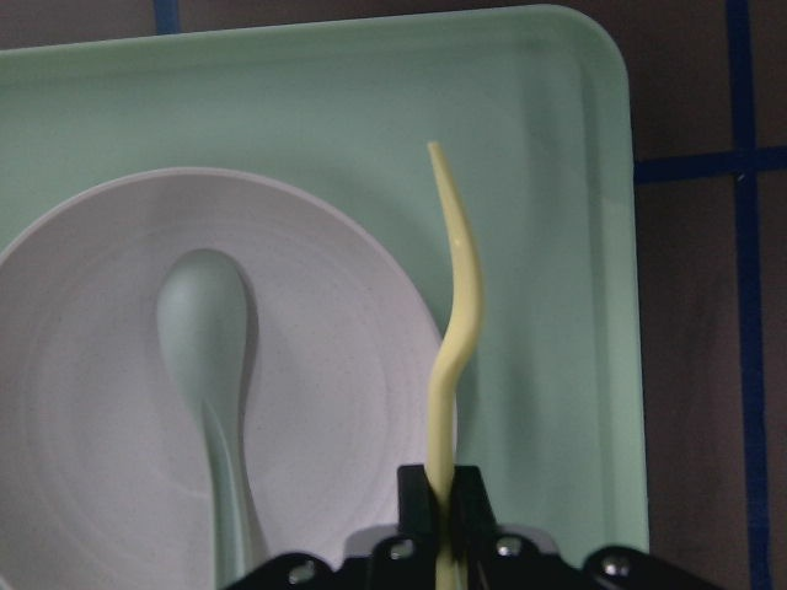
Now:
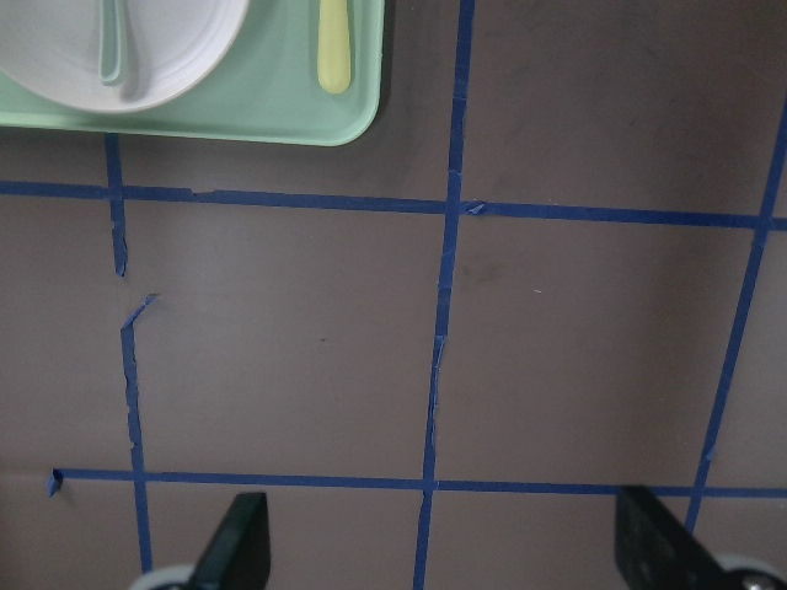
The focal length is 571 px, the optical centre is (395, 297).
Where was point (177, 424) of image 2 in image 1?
out of view
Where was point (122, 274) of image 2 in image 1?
out of view
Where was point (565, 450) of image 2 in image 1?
out of view
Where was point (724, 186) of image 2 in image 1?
out of view
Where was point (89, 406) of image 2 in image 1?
out of view
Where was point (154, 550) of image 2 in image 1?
out of view
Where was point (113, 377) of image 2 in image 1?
out of view
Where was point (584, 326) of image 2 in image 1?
out of view
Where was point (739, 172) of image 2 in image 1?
out of view
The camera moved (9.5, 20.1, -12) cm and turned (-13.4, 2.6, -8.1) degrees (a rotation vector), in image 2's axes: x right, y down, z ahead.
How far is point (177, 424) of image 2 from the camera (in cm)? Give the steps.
Same point in image 1: out of view, so can't triangulate
Depth ≈ 46.6 cm
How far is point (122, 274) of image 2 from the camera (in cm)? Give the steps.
Same point in image 1: out of view, so can't triangulate
Depth ≈ 42.8 cm
